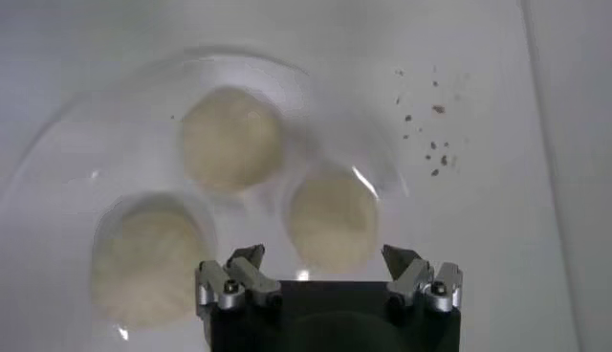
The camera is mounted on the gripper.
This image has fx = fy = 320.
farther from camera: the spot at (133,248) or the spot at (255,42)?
the spot at (255,42)
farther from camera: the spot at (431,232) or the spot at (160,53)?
the spot at (431,232)
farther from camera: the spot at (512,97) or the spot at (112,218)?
the spot at (512,97)
